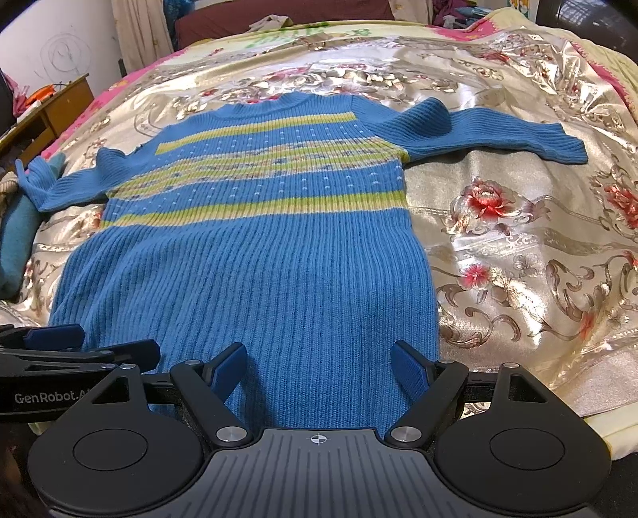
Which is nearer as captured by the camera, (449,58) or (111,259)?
(111,259)

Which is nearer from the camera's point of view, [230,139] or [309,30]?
[230,139]

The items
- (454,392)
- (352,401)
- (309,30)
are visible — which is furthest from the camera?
(309,30)

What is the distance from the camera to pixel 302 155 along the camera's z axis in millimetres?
295

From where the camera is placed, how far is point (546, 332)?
14.5cm

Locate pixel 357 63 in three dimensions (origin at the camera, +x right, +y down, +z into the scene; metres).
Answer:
(0.076, -0.440, 0.501)

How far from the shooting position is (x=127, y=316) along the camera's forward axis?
0.623 feet

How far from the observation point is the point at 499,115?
12.03 inches

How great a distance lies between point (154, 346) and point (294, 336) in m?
0.084

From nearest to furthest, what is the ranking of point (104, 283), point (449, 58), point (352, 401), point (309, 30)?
1. point (352, 401)
2. point (104, 283)
3. point (449, 58)
4. point (309, 30)

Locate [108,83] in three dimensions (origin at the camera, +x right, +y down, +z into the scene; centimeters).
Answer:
(-170.5, -154.9, 155.0)

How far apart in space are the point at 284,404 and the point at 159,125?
50.4 cm

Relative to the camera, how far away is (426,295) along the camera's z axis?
0.164 metres

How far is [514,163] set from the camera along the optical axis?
258 mm

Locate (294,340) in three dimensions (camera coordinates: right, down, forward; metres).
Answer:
(-0.014, 0.036, 0.161)

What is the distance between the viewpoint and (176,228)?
24.4 cm

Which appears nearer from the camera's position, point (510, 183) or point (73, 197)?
point (510, 183)

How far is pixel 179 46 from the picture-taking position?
5.325 ft

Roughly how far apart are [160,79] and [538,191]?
1001 millimetres

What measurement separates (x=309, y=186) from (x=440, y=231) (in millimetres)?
121

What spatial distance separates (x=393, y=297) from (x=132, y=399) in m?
0.138

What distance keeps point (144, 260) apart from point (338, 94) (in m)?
0.336

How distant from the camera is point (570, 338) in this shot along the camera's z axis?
141 millimetres
